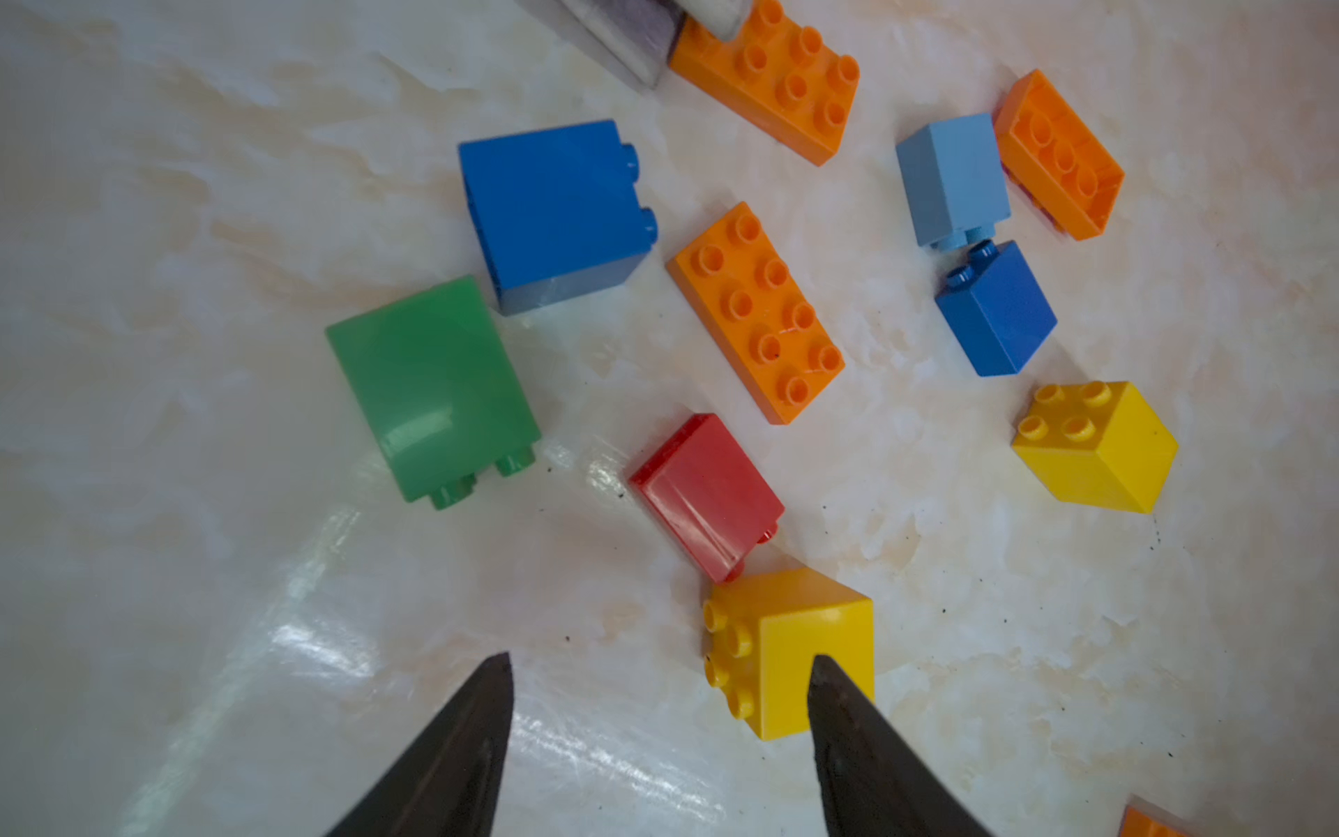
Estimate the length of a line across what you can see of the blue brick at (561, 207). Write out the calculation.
Physical size ≈ 3.9 cm
Endpoints: (477, 232), (634, 187)
Apparent size = √((634 - 477)² + (232 - 187)²) = 163 px
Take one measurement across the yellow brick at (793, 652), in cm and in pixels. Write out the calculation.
Physical size ≈ 5.1 cm
Endpoints: (705, 666), (872, 640)
Apparent size = √((872 - 705)² + (666 - 640)²) = 169 px
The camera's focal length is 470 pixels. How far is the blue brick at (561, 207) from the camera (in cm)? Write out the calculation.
Distance from the camera = focal length · physical size / apparent size = 470 · 3.9 / 163 = 11.2 cm
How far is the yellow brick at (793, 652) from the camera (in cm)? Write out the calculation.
Distance from the camera = focal length · physical size / apparent size = 470 · 5.1 / 169 = 14.2 cm
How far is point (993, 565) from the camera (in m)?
0.198
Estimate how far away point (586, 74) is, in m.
0.147
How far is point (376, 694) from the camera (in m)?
0.128
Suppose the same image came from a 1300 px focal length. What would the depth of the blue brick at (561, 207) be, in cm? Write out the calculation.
Distance from the camera = focal length · physical size / apparent size = 1300 · 3.9 / 163 = 31.1 cm
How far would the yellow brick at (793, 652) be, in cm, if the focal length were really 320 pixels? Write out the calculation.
Distance from the camera = focal length · physical size / apparent size = 320 · 5.1 / 169 = 9.7 cm
